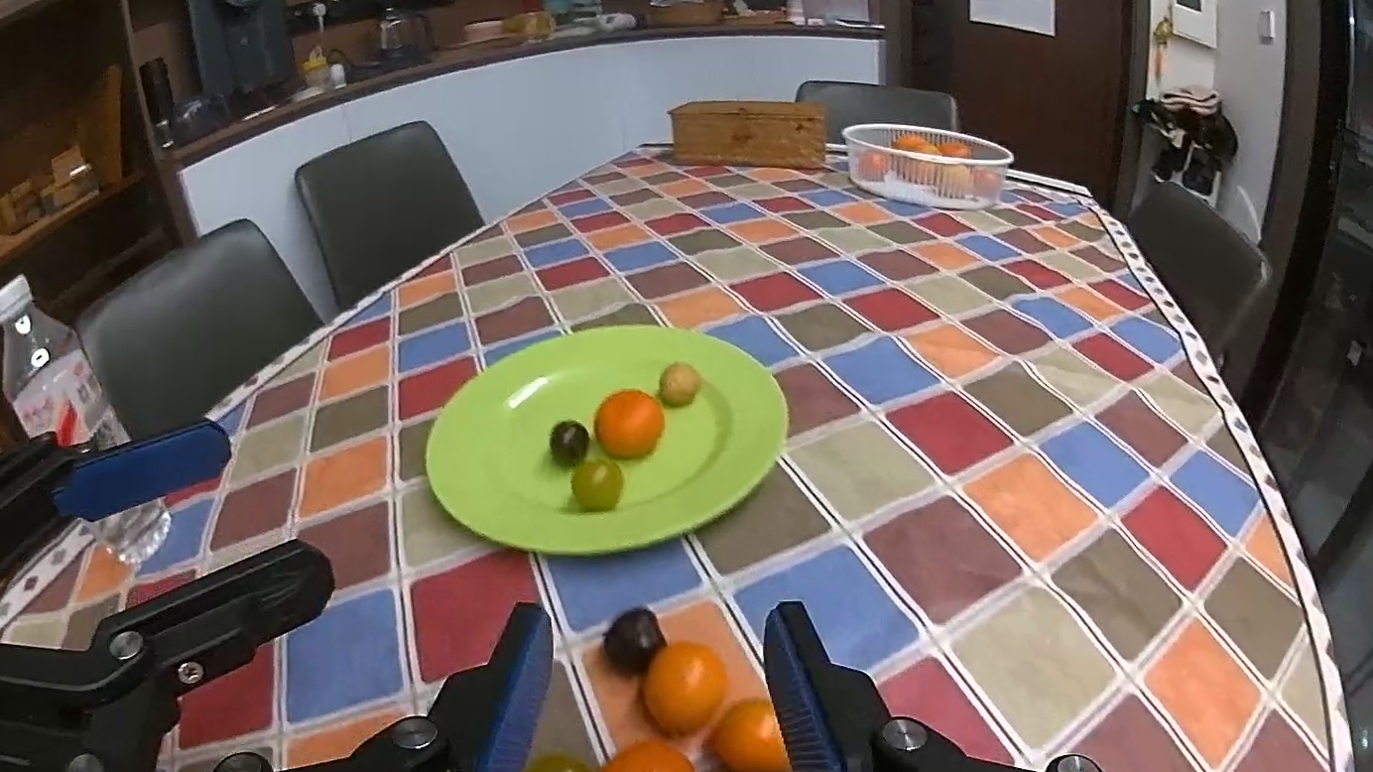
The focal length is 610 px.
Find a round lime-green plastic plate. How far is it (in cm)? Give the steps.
Position in the image: (501, 464)
Opposite edges: (424, 470), (786, 410)
Size in the image = √((786 − 424)² + (470 − 410)²) = 367 px
Real size ≈ 21.7 cm
Depth = focal length × real size ÷ size in the image = 610 × 21.7 ÷ 367 = 36.1 cm
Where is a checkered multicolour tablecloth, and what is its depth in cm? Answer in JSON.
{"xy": [997, 464], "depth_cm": 33.2}
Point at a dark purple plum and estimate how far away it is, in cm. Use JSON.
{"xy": [632, 638], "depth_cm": 24.4}
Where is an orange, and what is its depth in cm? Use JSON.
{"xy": [630, 422], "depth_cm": 34.1}
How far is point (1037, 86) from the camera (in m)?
1.645
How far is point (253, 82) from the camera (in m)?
1.015
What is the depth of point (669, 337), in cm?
43.9
